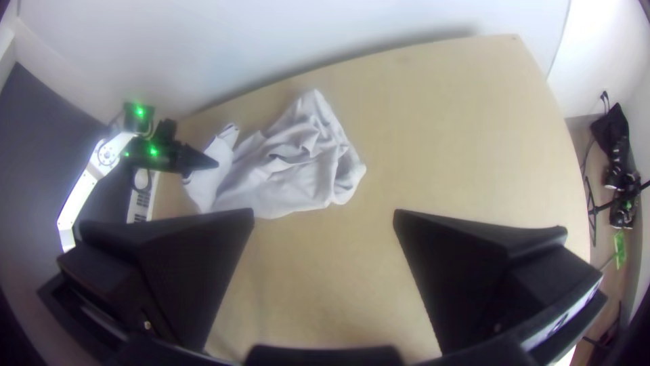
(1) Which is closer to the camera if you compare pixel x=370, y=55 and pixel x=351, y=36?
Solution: Pixel x=370, y=55
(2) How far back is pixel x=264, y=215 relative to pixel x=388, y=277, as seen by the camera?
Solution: Roughly 134 millimeters
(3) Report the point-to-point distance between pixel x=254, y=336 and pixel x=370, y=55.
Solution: Roughly 676 millimeters
